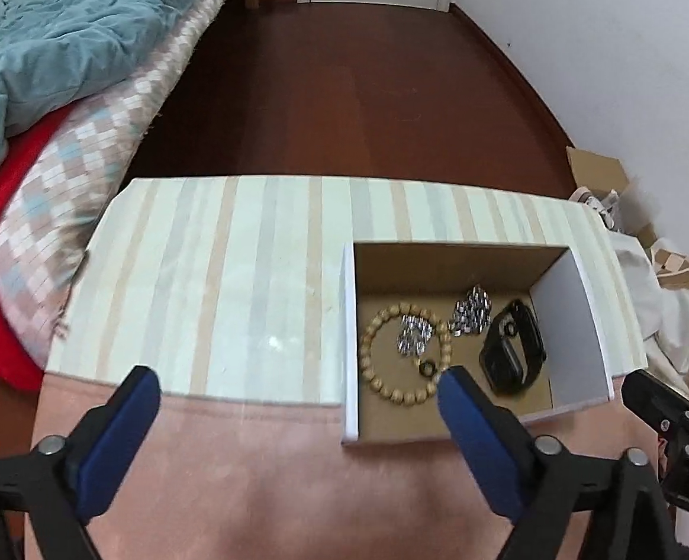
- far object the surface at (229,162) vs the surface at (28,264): the surface at (229,162)
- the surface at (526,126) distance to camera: 1205 mm
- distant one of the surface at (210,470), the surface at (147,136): the surface at (147,136)
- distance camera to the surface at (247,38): 1406 mm
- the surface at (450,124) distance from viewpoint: 1142 mm
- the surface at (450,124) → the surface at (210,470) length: 1232 mm
